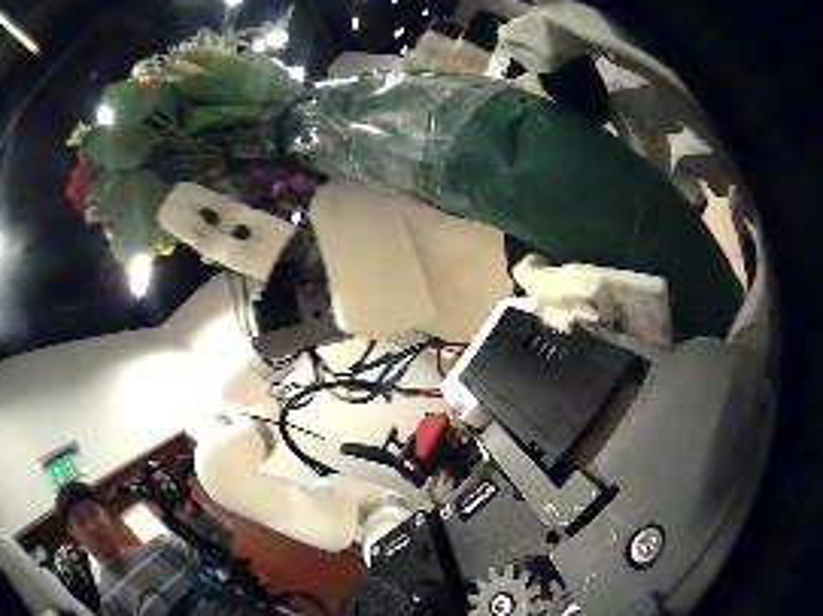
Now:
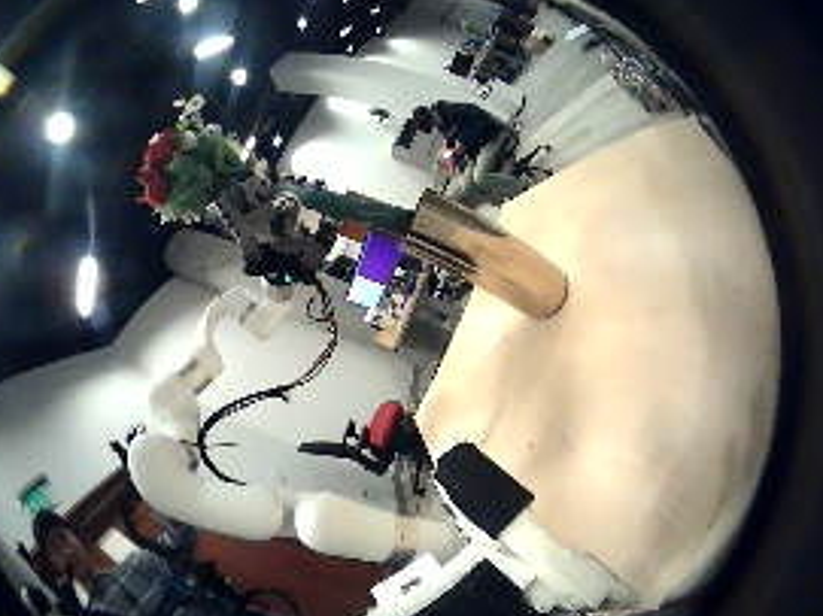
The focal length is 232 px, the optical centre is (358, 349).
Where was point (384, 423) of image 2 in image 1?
[429, 434]
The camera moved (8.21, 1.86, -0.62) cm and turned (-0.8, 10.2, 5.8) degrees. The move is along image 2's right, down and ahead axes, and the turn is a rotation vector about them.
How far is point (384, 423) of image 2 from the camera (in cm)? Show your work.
In image 1: (429, 434)
Lens distortion: small
Corrected for the turn = (429, 434) rotated by (0.8, -10.2, -5.8) degrees = (393, 422)
Parallax in x = 393 - 384 = 9 px, too small to triangulate
Depth by eye ≈ 177.1 cm
